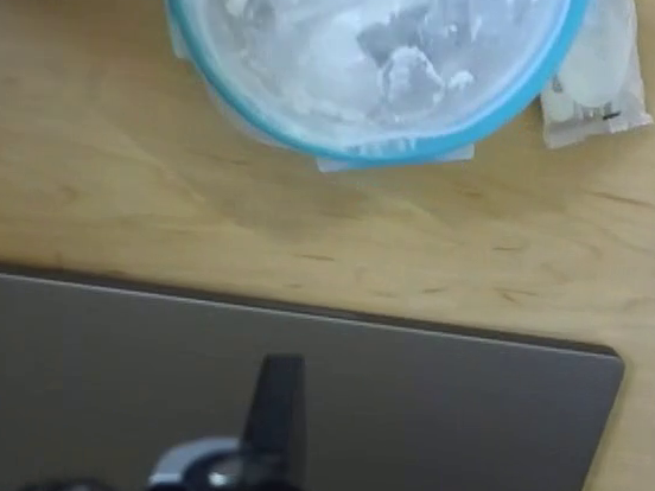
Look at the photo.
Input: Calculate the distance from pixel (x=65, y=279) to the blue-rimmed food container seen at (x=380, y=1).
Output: 21.4 cm.
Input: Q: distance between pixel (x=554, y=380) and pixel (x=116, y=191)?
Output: 25.1 cm.
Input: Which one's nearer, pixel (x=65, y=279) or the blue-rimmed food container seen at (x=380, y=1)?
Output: The blue-rimmed food container seen at (x=380, y=1).
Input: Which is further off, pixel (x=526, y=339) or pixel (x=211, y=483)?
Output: Pixel (x=526, y=339).
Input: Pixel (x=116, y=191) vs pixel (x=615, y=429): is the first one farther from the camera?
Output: No.
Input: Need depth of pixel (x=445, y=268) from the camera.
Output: 45.7 cm.
